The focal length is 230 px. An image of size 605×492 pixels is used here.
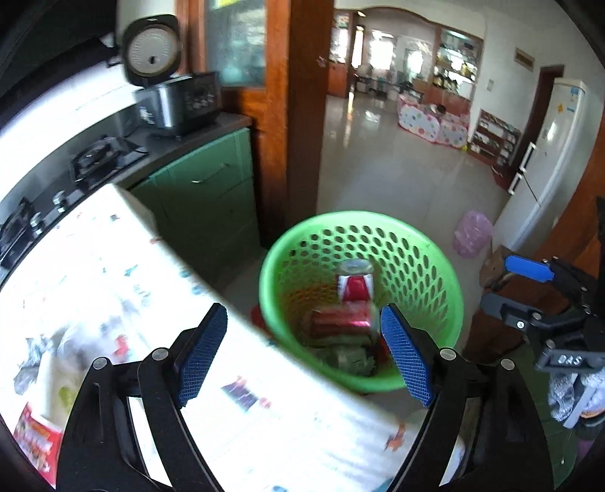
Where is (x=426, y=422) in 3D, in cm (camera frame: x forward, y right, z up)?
(4.4, 3.4, -4.9)

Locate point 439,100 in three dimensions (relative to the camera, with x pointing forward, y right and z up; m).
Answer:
(3.056, 2.415, 2.572)

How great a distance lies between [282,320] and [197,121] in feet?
2.23

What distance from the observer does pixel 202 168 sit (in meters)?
0.66

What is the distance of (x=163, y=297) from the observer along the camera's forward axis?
0.751 ft

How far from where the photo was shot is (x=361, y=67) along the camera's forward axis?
4061mm

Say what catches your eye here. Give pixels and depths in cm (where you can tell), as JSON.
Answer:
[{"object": "green basket", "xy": [435, 265], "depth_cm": 32.0}, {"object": "patterned tablecloth", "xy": [114, 273], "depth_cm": 24.4}, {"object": "red can", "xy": [342, 322], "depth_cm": 36.2}, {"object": "red packet", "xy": [36, 439]}]

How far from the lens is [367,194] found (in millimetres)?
1761

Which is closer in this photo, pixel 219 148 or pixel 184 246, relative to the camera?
pixel 219 148

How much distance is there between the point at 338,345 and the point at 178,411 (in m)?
0.35

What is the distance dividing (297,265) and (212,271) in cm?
70.7

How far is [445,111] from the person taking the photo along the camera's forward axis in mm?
2952

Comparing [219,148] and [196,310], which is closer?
[196,310]

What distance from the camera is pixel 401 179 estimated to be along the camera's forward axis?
6.456ft

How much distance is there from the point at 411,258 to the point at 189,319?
34.2cm

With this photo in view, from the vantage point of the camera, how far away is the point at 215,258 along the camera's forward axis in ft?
3.03

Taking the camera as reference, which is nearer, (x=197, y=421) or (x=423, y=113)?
(x=197, y=421)

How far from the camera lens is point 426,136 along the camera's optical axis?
2.79m
